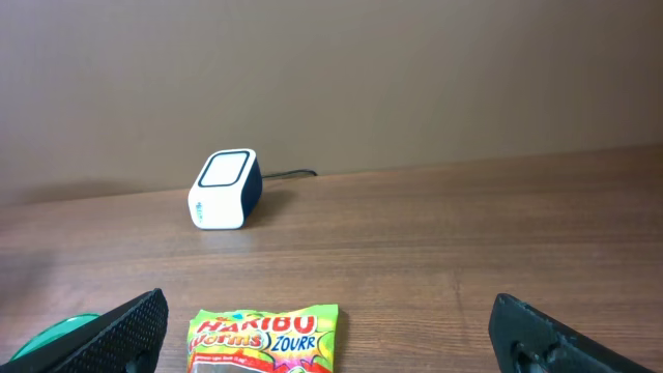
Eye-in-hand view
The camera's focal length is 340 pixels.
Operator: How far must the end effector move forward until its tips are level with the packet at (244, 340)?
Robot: ~127 millimeters
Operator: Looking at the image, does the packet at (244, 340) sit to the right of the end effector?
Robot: no
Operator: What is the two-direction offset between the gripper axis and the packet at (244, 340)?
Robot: 70 millimeters to the left, 161 millimeters down
